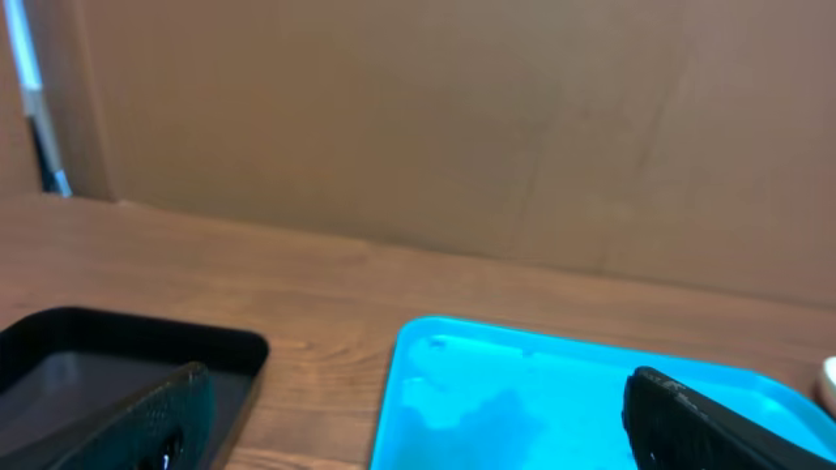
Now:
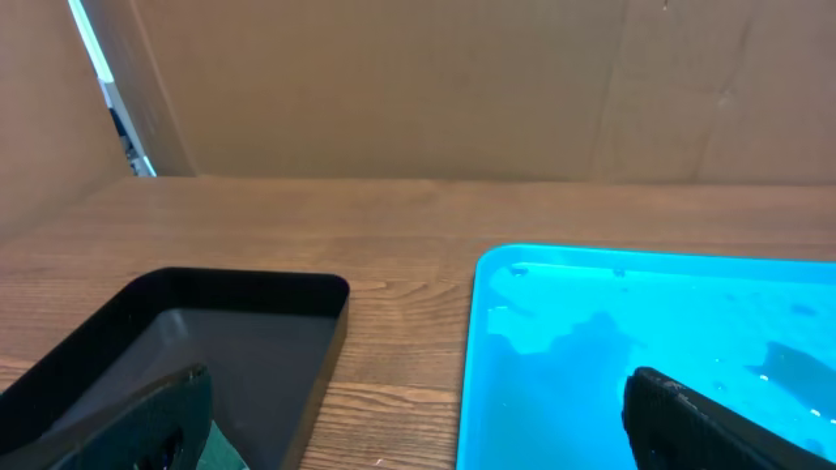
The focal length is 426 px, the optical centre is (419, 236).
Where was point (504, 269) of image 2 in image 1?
[424, 340]
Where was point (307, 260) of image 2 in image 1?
[227, 310]
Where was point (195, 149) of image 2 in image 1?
[120, 174]
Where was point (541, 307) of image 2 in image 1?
[455, 382]
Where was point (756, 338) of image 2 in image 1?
hidden
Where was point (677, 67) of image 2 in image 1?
[591, 174]
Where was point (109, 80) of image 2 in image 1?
[35, 87]
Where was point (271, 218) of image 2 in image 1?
[194, 260]
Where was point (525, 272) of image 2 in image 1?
[443, 345]
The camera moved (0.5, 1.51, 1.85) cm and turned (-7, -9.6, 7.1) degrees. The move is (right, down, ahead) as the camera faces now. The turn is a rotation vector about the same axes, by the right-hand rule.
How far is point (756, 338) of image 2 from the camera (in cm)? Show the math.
In image 1: hidden, so can't triangulate
Depth ≈ 32.4 cm
